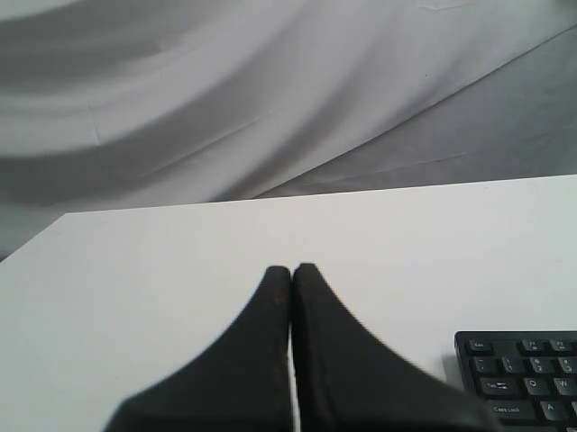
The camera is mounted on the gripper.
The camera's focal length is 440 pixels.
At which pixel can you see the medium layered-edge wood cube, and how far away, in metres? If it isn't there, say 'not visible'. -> not visible
How far is the point at (x=137, y=41) from me, looking through this camera? -> 1.018 m
Report the depth value at the point at (x=224, y=301). -> 0.466 m
